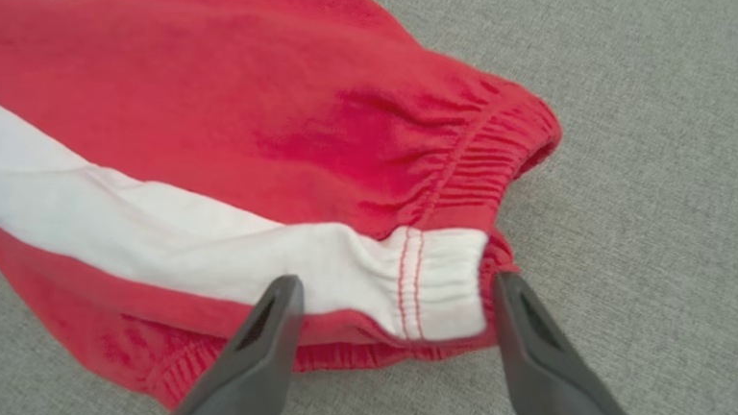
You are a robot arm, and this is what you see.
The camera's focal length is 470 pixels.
Point (306, 287) lies at roughly 11.0 centimetres from the camera.
Of point (244, 406) and point (728, 146), the camera is closer to point (244, 406).
As far as I can tell, point (647, 370) is 14.7 centimetres from the camera.
Looking through the camera, point (81, 237) is about 13.0 centimetres away.
As far as I can tell, point (204, 252) is 12.0 centimetres from the camera.
From the viewpoint of this photo, point (646, 236) is 17.0 centimetres away.
